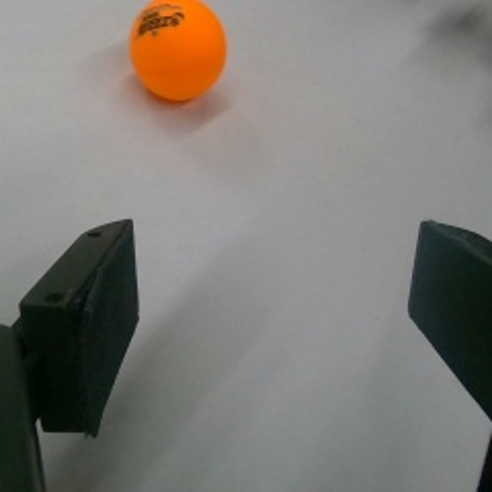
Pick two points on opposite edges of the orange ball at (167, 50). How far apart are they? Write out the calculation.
Actual size ≈ 3.7 cm
Endpoints: (130, 50), (224, 50)
Size in the image = 224 - 130 = 94 px
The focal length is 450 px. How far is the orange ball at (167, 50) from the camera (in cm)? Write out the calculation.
Distance from the camera = focal length × actual size / size in the image = 450 × 3.7 / 94 = 17.7 cm
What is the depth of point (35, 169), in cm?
15.7
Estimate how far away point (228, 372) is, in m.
0.138
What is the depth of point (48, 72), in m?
0.183
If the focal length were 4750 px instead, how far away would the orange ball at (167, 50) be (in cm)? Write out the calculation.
Distance from the camera = focal length × actual size / size in the image = 4750 × 3.7 / 94 = 187.0 cm
